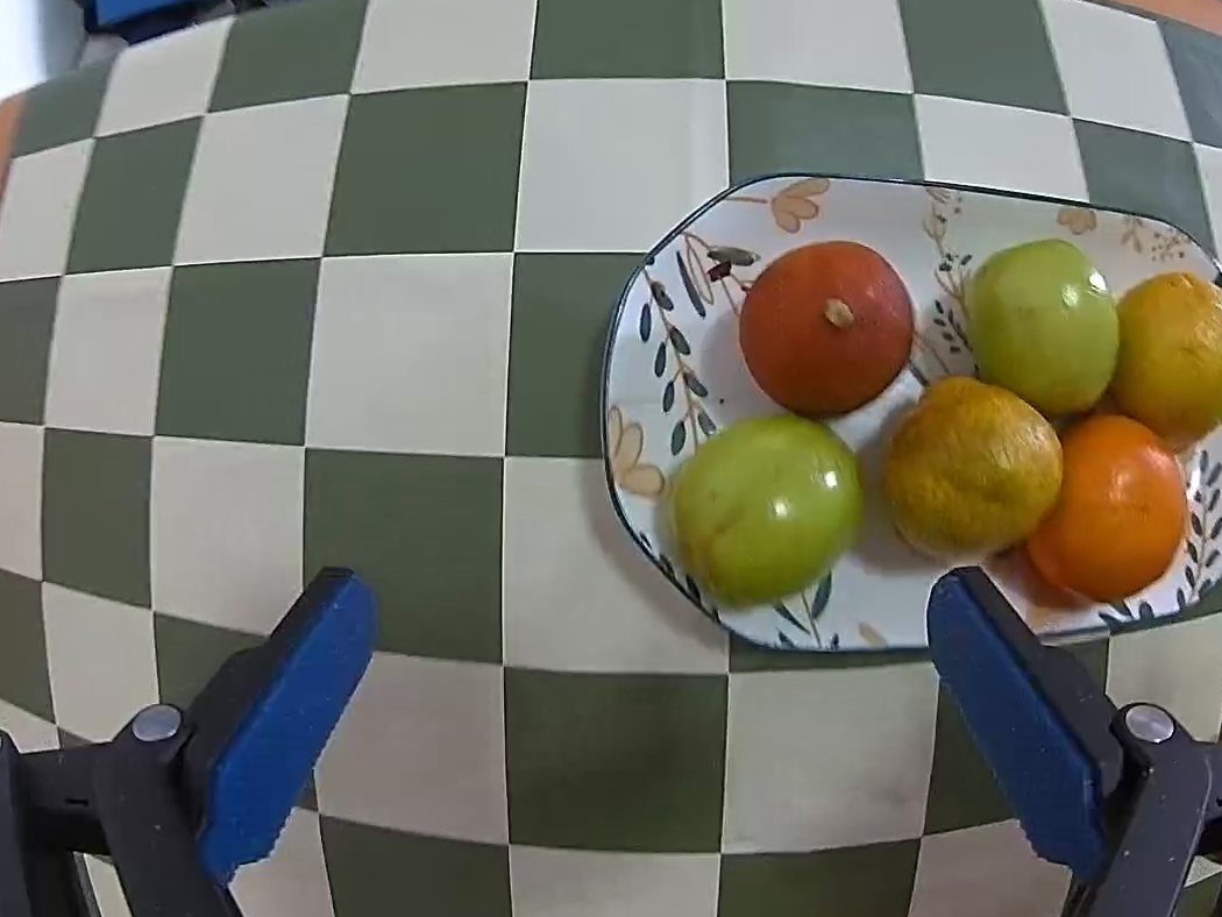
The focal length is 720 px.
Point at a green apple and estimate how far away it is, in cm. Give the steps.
Position in the image: (768, 499)
Opposite edges: (673, 525), (860, 494)
Size in the image = √((860 - 673)² + (525 - 494)²) = 190 px
Physical size ≈ 5.4 cm
Depth = focal length · physical size / size in the image = 720 · 5.4 / 190 = 20.5 cm
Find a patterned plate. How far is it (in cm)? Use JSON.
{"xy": [677, 383], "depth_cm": 24.1}
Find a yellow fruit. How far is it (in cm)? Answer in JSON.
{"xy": [975, 462], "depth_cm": 18.7}
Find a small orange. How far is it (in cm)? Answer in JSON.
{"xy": [1110, 535], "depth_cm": 18.8}
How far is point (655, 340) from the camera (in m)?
0.237
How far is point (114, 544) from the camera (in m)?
0.247
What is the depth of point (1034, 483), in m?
0.185
